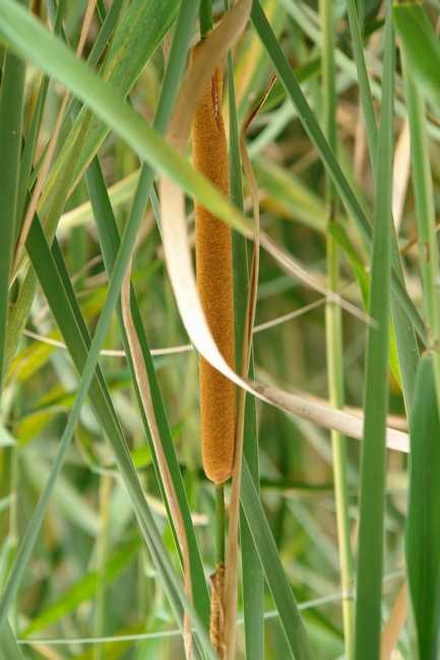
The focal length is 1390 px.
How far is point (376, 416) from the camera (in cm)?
62.5
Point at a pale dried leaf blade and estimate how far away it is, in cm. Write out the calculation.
Position in the image: (205, 337)
Edges: (160, 182), (400, 450)
Apparent size = √((400 - 160)² + (450 - 182)²) = 360 px
Physical size ≈ 16.0 cm
Distance from the camera = focal length · physical size / apparent size = 1390 · 16.0 / 360 = 61.8 cm
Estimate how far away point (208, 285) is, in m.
0.69
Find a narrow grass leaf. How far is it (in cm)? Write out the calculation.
Position in the image: (375, 383)
Edges: (365, 657), (390, 17)
Apparent size = √((390 - 365)² + (657 - 17)²) = 640 px
Physical size ≈ 29.1 cm
Distance from the camera = focal length · physical size / apparent size = 1390 · 29.1 / 640 = 63.2 cm
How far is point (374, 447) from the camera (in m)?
0.63
